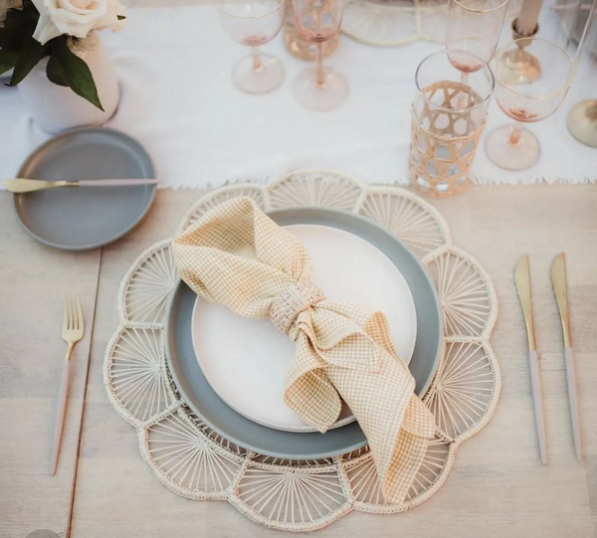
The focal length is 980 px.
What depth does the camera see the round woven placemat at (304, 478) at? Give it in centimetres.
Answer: ~90.8 centimetres.
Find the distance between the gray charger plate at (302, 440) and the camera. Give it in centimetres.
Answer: ~90.6 centimetres.
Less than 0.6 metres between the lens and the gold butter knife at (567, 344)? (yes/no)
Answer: No.
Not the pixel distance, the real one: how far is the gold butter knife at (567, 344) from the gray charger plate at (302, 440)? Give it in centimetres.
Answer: ~27.2 centimetres.
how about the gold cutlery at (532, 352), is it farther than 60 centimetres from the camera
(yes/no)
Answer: Yes.
